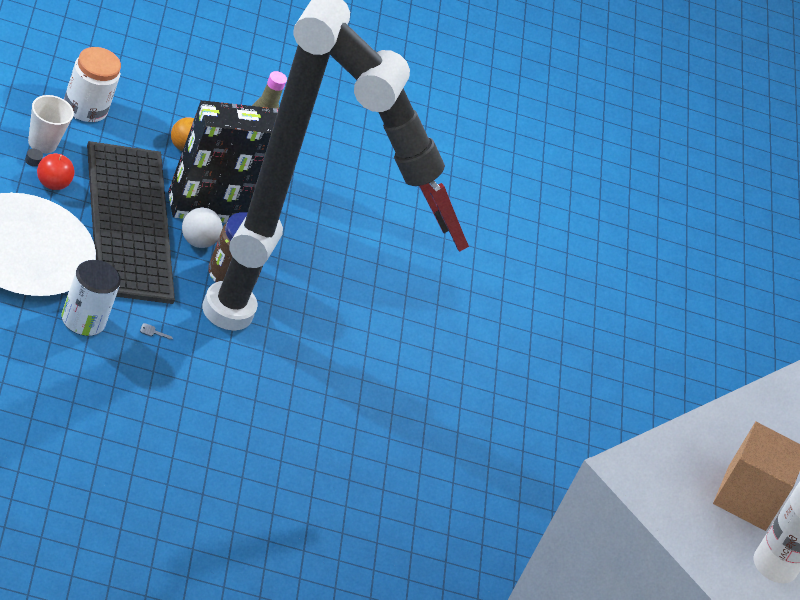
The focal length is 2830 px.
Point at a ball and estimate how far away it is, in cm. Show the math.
Location: (202, 227)
Endpoints: (182, 228), (221, 228)
Apparent size = 221 - 182 = 39 px
Actual size ≈ 6.6 cm
Distance from the camera = focal length × actual size / apparent size = 2830 × 6.6 / 39 = 478.9 cm
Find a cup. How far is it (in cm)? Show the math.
Location: (48, 122)
Endpoints: (39, 149), (57, 97)
Apparent size = √((57 - 39)² + (149 - 97)²) = 55 px
Actual size ≈ 9.5 cm
Distance from the camera = focal length × actual size / apparent size = 2830 × 9.5 / 55 = 488.8 cm
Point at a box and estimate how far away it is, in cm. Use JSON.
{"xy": [221, 159], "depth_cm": 477.1}
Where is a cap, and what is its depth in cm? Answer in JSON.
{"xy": [33, 157], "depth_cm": 482.5}
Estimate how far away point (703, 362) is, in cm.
502.4
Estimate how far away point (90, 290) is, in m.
4.52
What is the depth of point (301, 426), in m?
4.61
